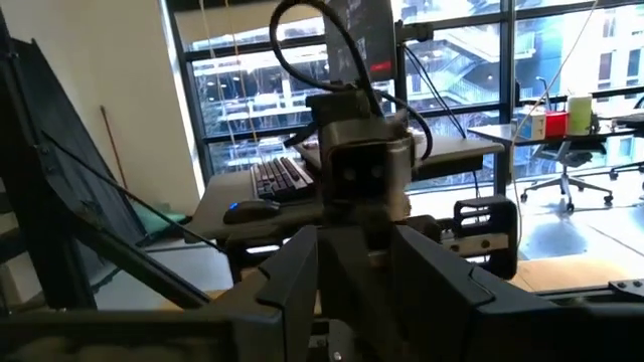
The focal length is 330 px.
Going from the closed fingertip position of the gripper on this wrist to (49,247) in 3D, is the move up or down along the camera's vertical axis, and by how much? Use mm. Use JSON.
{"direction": "down", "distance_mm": 55}

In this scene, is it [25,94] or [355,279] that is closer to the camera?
[355,279]

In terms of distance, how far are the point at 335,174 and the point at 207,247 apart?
111.68 inches

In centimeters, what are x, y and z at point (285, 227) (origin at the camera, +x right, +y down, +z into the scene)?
(-9.2, 10.1, 69.7)

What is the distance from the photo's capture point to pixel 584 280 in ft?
1.524

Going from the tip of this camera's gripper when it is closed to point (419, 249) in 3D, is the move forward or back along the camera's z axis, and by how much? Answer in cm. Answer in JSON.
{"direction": "back", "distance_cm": 2.6}

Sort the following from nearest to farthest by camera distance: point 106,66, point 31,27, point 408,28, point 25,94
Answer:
point 25,94
point 408,28
point 31,27
point 106,66

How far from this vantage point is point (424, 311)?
78 millimetres

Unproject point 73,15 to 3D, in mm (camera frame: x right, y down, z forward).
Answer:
(-2277, -1475, 2882)

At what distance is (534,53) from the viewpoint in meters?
3.093

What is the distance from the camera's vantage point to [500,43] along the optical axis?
10.168 ft

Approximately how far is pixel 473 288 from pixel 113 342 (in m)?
0.059

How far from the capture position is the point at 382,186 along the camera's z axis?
8.63 inches

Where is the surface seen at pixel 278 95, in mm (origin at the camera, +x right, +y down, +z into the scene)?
(-497, -847, 3223)

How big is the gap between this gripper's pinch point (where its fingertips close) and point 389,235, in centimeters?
9.6

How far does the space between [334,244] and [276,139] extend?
10.596ft

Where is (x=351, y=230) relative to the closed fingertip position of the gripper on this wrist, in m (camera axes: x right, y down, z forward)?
(0.003, 0.010, 0.079)

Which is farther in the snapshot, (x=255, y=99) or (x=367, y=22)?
(x=255, y=99)

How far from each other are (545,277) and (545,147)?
277.1 cm

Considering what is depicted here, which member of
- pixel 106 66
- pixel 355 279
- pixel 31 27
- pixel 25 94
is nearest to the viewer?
pixel 355 279

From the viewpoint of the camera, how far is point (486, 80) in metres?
3.182

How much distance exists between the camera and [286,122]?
328.7 centimetres

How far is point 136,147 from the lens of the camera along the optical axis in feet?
10.472

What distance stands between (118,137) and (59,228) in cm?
335.3

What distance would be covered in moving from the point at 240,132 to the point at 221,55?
2.457 feet

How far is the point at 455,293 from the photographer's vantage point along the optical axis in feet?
0.207

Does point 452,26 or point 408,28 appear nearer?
point 408,28
